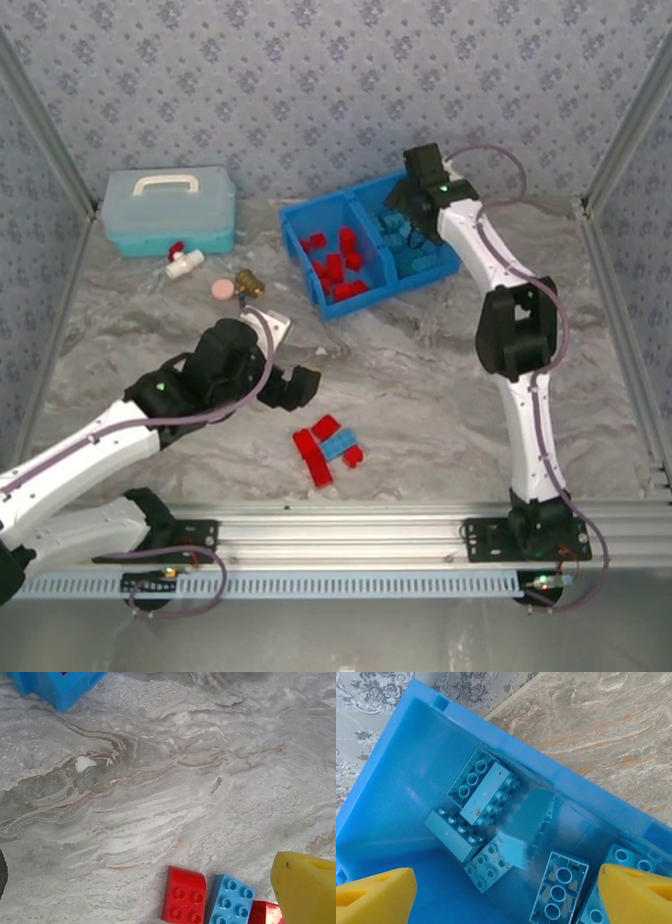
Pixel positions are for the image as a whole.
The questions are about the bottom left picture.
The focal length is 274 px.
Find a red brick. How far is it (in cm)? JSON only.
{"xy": [186, 896], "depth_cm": 23.2}
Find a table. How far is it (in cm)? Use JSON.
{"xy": [185, 770], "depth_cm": 30.8}
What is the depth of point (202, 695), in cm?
35.7
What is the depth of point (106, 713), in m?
0.324
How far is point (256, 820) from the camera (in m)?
0.295
